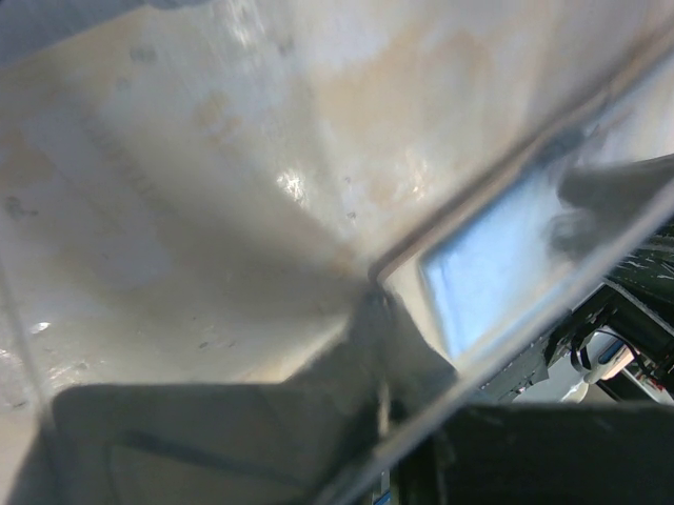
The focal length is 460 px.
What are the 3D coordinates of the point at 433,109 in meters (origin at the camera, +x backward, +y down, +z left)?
(-0.108, -0.034, -0.023)

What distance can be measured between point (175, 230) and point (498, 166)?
0.335 feet

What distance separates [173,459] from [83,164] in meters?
0.054

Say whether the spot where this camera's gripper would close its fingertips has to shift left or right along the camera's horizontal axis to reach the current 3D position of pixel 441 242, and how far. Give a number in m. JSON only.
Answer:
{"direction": "right", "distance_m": 0.018}

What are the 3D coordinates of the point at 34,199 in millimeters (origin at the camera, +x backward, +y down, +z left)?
(-71, -8, 44)

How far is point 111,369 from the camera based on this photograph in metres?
0.102

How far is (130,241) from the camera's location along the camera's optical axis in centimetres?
8.4

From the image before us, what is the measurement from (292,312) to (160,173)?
0.196 feet

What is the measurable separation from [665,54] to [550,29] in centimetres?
8.4

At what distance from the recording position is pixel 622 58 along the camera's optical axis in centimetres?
14.6

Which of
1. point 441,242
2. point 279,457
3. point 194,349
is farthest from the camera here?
point 441,242

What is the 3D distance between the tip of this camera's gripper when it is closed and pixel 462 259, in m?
0.032

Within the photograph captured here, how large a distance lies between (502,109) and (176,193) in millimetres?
91

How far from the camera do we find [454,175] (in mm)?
131

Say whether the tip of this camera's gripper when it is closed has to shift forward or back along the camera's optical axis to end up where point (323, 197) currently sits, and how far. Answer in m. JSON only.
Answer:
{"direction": "back", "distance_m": 0.043}

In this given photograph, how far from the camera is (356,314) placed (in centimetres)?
13.9

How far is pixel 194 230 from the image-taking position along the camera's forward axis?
91 millimetres

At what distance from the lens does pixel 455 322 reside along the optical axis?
0.570 ft

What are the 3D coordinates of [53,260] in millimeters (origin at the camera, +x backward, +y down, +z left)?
(-78, 1, 46)

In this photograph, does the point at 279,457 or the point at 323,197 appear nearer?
the point at 279,457

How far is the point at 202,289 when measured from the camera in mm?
102

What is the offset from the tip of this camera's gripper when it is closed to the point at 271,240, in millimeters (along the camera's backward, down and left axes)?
(44, -22, 30)

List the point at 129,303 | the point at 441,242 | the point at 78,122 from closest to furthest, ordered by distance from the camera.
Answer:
the point at 78,122, the point at 129,303, the point at 441,242

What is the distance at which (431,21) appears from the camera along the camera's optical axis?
90 millimetres

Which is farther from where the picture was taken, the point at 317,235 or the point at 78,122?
the point at 317,235

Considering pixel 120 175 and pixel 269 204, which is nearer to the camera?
pixel 120 175
